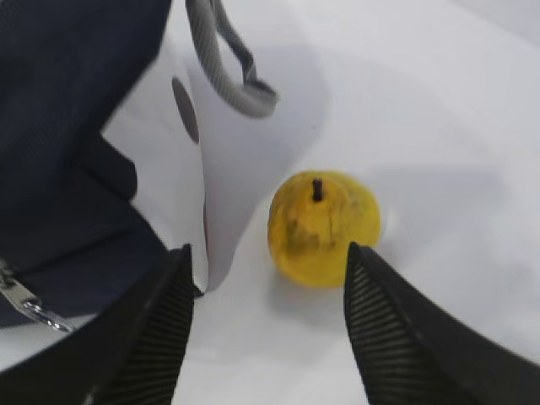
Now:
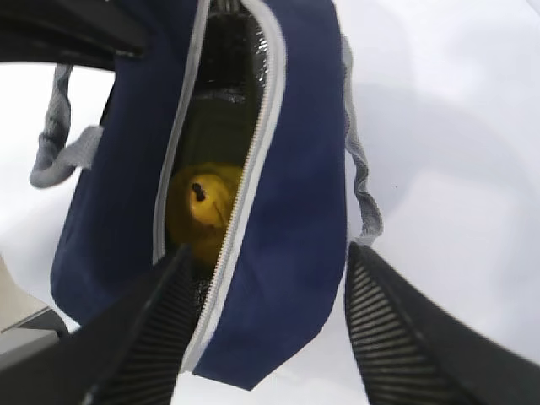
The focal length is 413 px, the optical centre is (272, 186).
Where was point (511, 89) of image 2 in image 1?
[402, 43]
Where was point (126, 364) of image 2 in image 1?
on the gripper
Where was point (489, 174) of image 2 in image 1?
[402, 110]
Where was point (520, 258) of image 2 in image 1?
[459, 178]
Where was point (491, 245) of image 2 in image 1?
[424, 171]
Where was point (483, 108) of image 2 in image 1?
[380, 59]
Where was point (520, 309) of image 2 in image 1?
[477, 228]
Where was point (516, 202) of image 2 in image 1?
[437, 129]
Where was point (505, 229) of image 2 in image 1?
[434, 154]
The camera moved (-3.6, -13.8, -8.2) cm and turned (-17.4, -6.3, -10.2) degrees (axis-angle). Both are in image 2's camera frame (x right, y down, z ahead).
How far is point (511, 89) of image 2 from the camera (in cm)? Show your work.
Match in image 1: (402, 43)
Lens distortion: small
With the camera's turn undone = (402, 43) rotated by (17.4, 6.3, 10.2) degrees = (523, -93)
Parallax in y = -93 - 89 = -182 px
Pixels from centre = -93 - 186 = -279 px
Depth = (focal length * move down - pixels from centre * move ahead) / parallax = (413 * (-13.8) - (-279) * (-8.2)) / (-182) = (-5699.4 - 2287.8) / (-182) = -7987.2 / (-182) = 43.9 cm
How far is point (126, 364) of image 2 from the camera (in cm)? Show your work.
Match in image 1: it moves with the camera, so can't triangulate
Depth: about 6.8 cm
